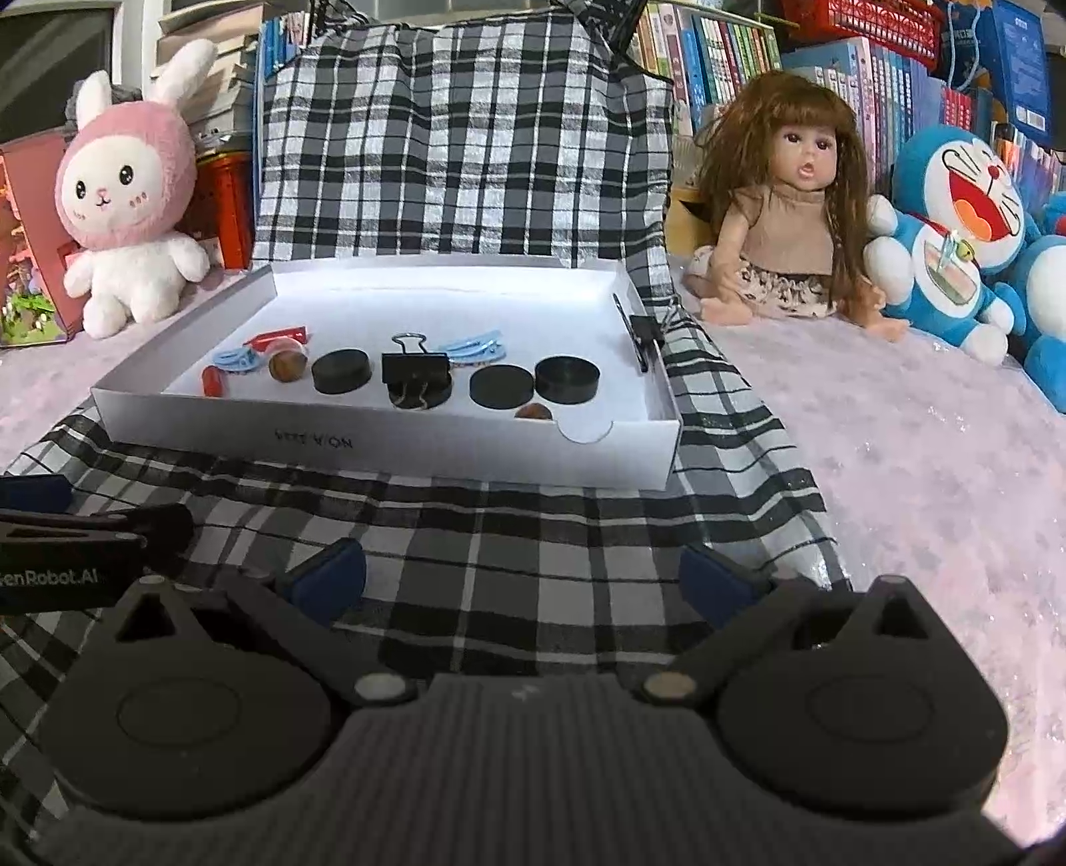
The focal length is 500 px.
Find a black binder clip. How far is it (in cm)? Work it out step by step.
Pixel: (416, 380)
Opposite edges: (382, 371), (450, 371)
Size in the image = 450 - 382 = 68 px
Real size ≈ 3.5 cm
Depth = focal length · real size / size in the image = 500 · 3.5 / 68 = 25.7 cm
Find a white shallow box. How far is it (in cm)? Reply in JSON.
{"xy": [619, 440], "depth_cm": 18.7}
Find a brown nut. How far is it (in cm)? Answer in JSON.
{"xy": [286, 365], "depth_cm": 26.3}
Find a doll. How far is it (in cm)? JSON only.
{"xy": [783, 172], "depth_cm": 33.7}
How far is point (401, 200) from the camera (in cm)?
40.5
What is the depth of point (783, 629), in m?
0.067
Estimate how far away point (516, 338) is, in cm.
31.7
